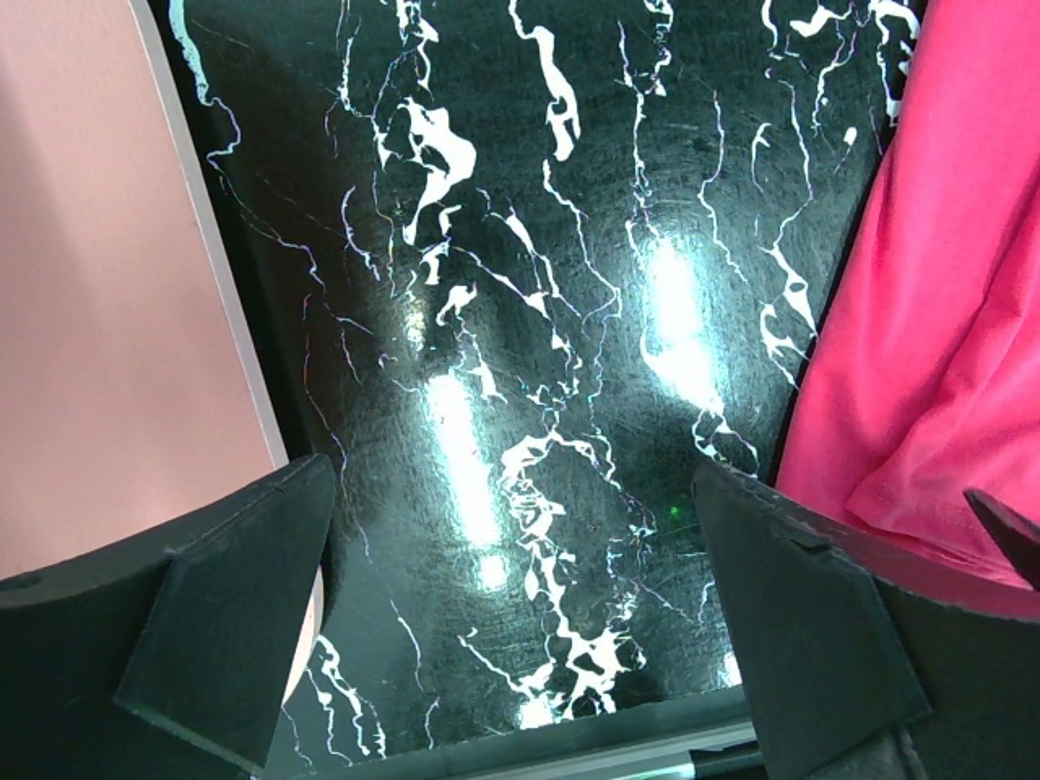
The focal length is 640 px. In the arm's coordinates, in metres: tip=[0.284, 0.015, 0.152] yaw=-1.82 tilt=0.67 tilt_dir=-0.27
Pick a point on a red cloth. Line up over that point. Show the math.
Red cloth: pixel (918, 405)
Going straight down, the gripper lands at: (512, 376)
Error right in the image ~ 0.185 m
Error up in the image ~ -0.010 m
Image right, in the arm's axes = (cos(yaw), sin(yaw)) = (cos(-1.82), sin(-1.82)) = (-0.247, -0.969)
Image up, in the arm's axes = (-sin(yaw), cos(yaw)) = (0.969, -0.247)
Move = error right * image right + error up * image up = 0.185 * (-0.247, -0.969) + (-0.010) * (0.969, -0.247) = (-0.055, -0.177) m
Goal = tip + move = (0.284, 0.015) + (-0.055, -0.177) = (0.229, -0.162) m
Length of the move = sqrt((-0.055)**2 + (-0.177)**2) = 0.185 m
Already lined up (within 0.02 m)? 0.185 >= 0.02, so no
